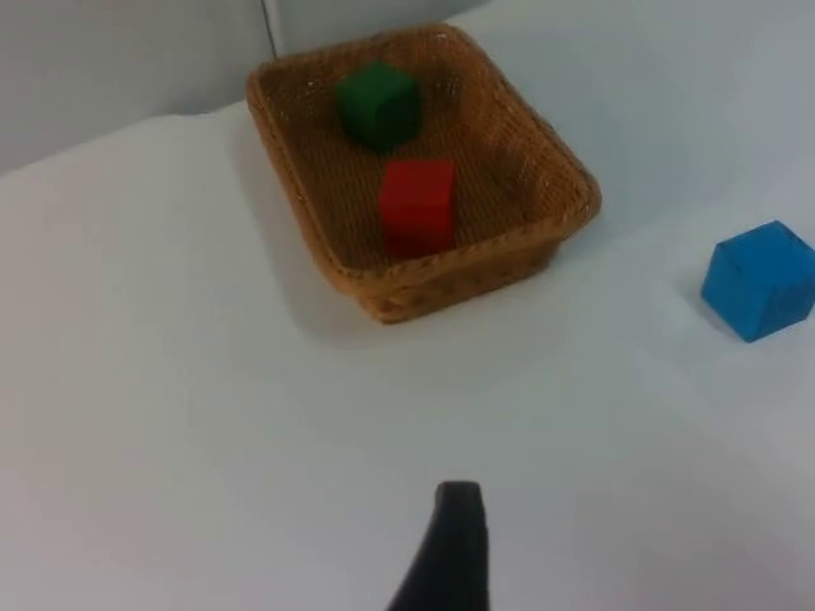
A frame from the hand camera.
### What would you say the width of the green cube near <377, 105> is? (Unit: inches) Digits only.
2.8

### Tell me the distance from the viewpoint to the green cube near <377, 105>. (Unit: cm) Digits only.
61.6

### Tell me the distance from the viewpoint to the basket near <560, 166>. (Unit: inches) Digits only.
21.4

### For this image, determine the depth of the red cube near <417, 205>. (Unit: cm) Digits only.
52.7

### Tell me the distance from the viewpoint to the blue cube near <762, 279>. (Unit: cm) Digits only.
48.0

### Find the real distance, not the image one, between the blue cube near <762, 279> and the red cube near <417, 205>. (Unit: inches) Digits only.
8.7

